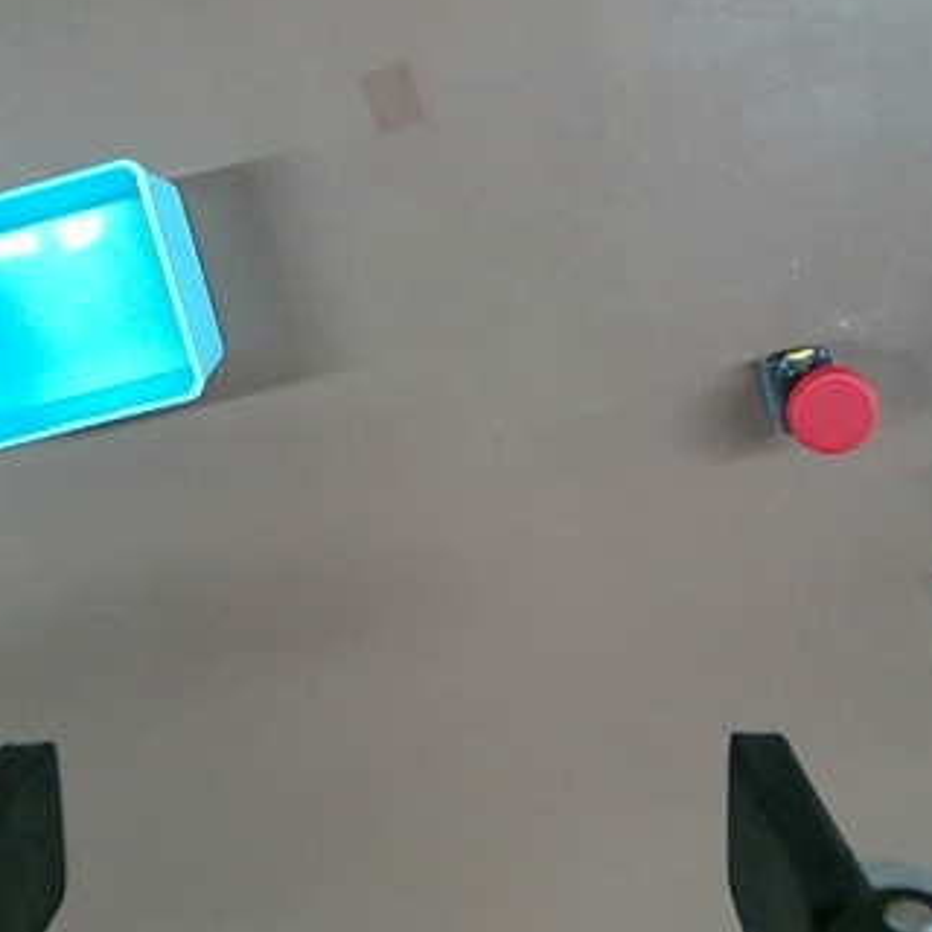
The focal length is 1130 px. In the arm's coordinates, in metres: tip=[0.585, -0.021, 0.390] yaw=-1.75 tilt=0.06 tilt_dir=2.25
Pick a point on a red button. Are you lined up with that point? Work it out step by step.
Red button: at (834, 412)
Where the gripper would land: (486, 353)
Error right in the image ≈ 0.152 m
Error up in the image ≈ -0.017 m
Image right, in the arm's axes = (cos(yaw), sin(yaw)) = (cos(-1.75), sin(-1.75)) = (-0.178, -0.984)
Image up, in the arm's axes = (-sin(yaw), cos(yaw)) = (0.984, -0.178)
Move = error right · image right + error up · image up = 0.152 · (-0.178, -0.984) + (-0.017) · (0.984, -0.178) = (-0.044, -0.147) m
New position = tip + move = (0.585, -0.021) + (-0.044, -0.147) = (0.541, -0.168) m
Distance to move = √((-0.044)² + (-0.147)²) = 0.153 m
Lined up (within 0.02 m)? 0.153 ≥ 0.02, so no
